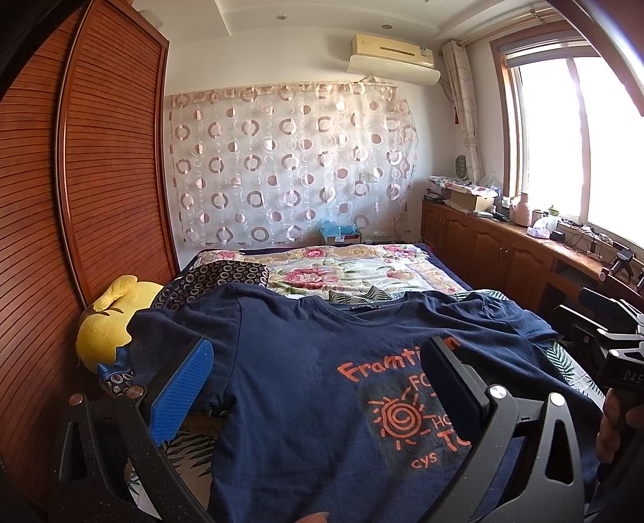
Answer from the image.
[INFO] range the cluttered low cabinet at (503, 250) to the dark patterned pillow at (226, 274): 1.6 metres
[INFO] measured depth of the dark patterned pillow at (226, 274): 0.4 metres
[INFO] depth of the floral quilt at (342, 270): 1.3 metres
[INFO] farther of the navy T-shirt at (306, 402) and the yellow plush toy at (109, 322): the yellow plush toy
[INFO] the cluttered low cabinet at (503, 250) compared to the surface at (298, 196), nearer: the cluttered low cabinet at (503, 250)
[INFO] camera depth of the surface at (436, 105): 1.8 metres
[INFO] farther target (the surface at (297, 144), the surface at (176, 320)): the surface at (297, 144)
